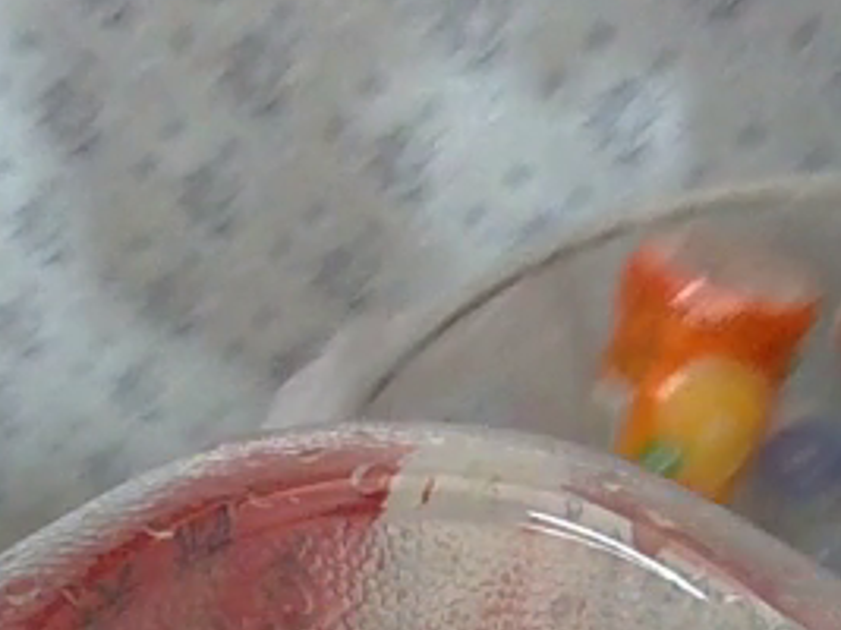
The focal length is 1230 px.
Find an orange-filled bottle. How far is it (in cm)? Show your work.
Location: (713, 316)
Edge pixels: (616, 321), (778, 393)
Size in the image = √((778 − 616)² + (393 − 321)²) = 177 px
Real size ≈ 5.7 cm
Distance = focal length × real size / size in the image = 1230 × 5.7 / 177 = 39.6 cm
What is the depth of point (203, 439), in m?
0.818
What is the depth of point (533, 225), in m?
0.645
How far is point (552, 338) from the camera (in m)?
0.451
